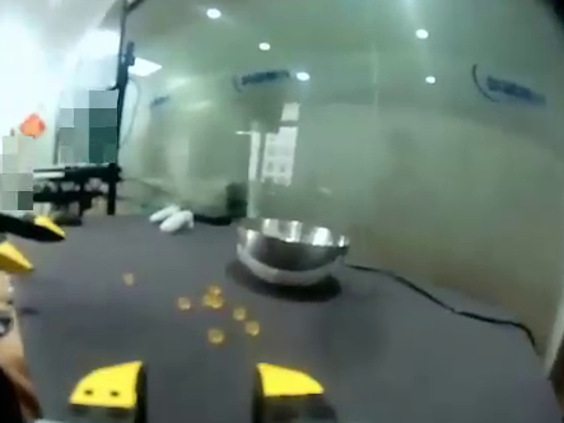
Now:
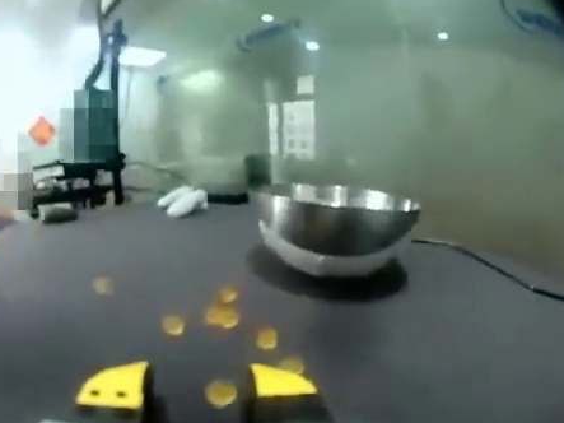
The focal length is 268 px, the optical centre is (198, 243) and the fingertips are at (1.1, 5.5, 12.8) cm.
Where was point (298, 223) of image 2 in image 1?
[263, 249]
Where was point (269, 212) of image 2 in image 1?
[244, 239]
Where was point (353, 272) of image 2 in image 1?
[295, 282]
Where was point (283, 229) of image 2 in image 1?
[252, 251]
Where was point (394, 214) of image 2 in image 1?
[329, 248]
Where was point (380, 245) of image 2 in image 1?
[315, 265]
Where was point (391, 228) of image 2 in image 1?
[324, 256]
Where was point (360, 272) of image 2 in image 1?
[301, 282]
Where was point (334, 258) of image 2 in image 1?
[284, 271]
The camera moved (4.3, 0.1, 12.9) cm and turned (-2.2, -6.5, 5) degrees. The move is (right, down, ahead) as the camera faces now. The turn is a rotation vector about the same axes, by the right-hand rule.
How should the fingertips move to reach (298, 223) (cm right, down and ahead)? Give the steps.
Same point in image 1: (263, 249)
Lens distortion: small
Without the rotation = (263, 249) rotated by (2.2, 6.5, -5) degrees = (296, 231)
Shift in y = 231 − 223 = 8 px, too small to triangulate
Depth by eye ≈ 21.5 cm
Right of the camera ≈ 8.5 cm
Down from the camera ≈ -1.7 cm
From the fingertips = (right, down, depth) − fingertips = (8.5, -1.7, 21.5) − (1.1, 5.5, 12.8) = (7.4, -7.2, 8.7) cm
Would the fingertips close on that exact spot? no
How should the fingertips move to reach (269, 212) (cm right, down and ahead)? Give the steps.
Same point in image 1: (244, 239)
Lens distortion: too large to triangulate
Depth by eye ≈ 23.8 cm
Right of the camera ≈ 6.5 cm
Down from the camera ≈ -2.9 cm
From the fingertips = (right, down, depth) − fingertips = (6.5, -2.9, 23.8) − (1.1, 5.5, 12.8) = (5.4, -8.4, 11.0) cm
Would the fingertips close on that exact spot? no
